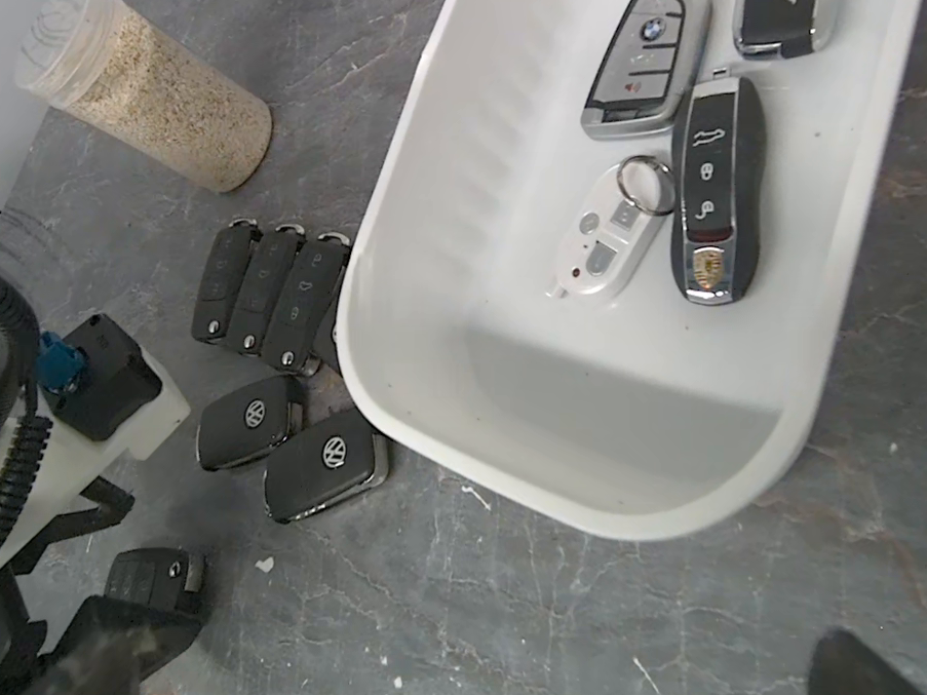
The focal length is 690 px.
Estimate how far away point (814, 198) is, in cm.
23.5
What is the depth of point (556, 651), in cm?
23.5
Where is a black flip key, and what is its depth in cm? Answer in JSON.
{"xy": [250, 421], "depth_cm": 33.0}
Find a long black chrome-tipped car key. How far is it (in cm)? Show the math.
Pixel: (723, 125)
Edge pixels: (719, 74), (719, 303)
Span in the image = 303 − 74 = 229 px
True span ≈ 7.9 cm
Distance from the camera = focal length × true span / span in the image = 690 × 7.9 / 229 = 23.8 cm
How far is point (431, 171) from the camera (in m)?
0.273
